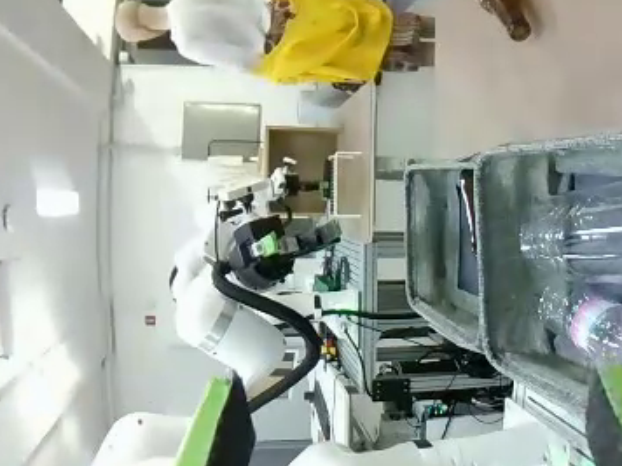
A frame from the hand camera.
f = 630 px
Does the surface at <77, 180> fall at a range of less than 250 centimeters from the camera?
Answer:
nope
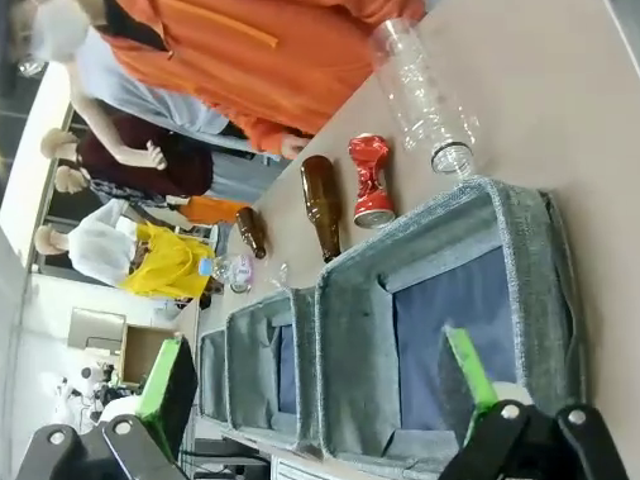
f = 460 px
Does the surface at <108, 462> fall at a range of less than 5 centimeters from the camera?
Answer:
nope
